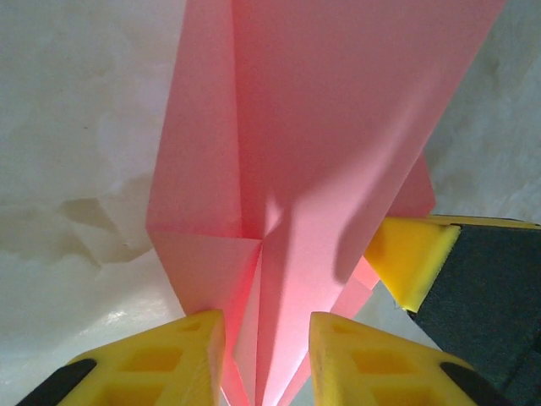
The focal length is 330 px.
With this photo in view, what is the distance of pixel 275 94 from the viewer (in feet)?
0.34

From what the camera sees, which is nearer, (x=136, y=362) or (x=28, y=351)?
(x=136, y=362)

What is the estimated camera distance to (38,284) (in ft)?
0.29

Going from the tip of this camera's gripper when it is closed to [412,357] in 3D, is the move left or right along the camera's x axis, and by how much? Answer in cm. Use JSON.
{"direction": "right", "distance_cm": 2.9}

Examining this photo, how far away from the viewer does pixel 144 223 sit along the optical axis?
0.10 metres

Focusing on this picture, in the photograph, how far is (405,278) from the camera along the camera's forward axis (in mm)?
116

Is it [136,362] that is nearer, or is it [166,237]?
[136,362]

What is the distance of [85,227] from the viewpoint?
91 millimetres

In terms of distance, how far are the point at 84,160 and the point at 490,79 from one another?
0.23 metres

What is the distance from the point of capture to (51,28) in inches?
3.05

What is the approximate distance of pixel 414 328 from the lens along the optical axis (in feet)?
0.71

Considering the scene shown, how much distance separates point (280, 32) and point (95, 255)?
86 millimetres

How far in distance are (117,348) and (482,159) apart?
237 mm

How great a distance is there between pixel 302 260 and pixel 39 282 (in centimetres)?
7.5

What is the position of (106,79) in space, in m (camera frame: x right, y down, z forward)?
(-0.041, -0.033, 0.086)

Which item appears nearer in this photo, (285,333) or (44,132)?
(44,132)

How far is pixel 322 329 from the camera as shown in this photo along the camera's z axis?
7.8 centimetres

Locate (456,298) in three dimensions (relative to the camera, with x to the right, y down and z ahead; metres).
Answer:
(0.062, 0.030, 0.107)

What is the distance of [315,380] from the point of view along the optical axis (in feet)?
0.28

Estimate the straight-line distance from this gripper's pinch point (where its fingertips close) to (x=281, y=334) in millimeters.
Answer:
23

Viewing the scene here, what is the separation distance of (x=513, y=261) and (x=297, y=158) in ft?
0.24

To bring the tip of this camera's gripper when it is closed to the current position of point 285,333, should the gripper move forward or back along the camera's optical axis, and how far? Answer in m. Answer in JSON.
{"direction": "forward", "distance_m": 0.020}

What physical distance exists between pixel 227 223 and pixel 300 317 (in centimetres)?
4.0

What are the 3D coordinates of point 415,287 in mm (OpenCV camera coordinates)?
(51, 28, 112)

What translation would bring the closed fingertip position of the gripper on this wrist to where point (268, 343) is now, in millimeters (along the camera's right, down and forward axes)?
(0, 13, 21)

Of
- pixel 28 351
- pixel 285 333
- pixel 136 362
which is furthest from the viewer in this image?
pixel 285 333

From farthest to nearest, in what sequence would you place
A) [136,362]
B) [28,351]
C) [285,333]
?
1. [285,333]
2. [28,351]
3. [136,362]
